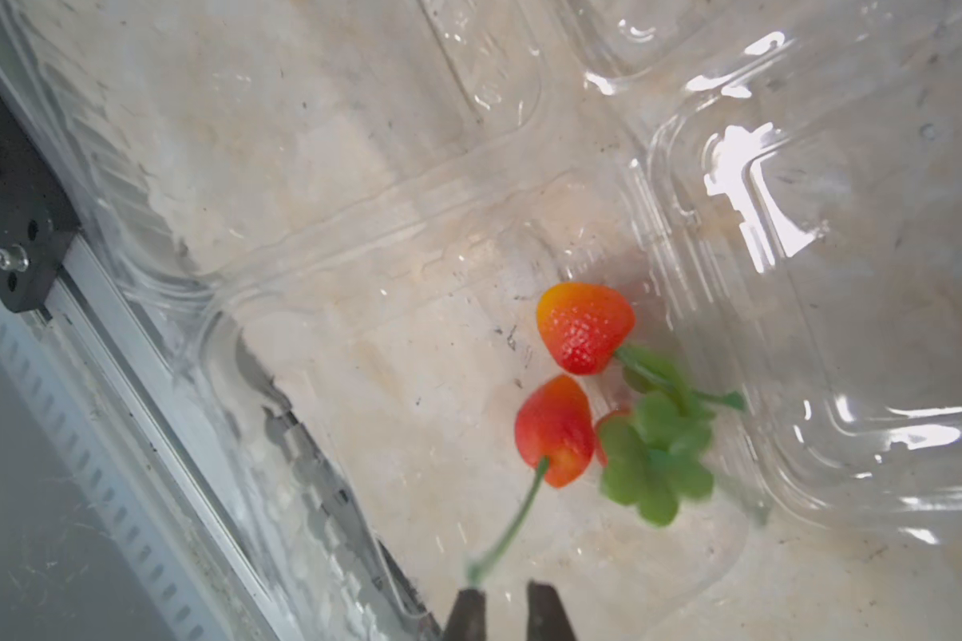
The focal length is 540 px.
(1) Please check if the strawberry near column 585, row 314's width goes beyond 0.9 cm.
Solution: yes
(2) Tell me the distance from the camera to the strawberry near column 585, row 314.
Solution: roughly 13.2 cm
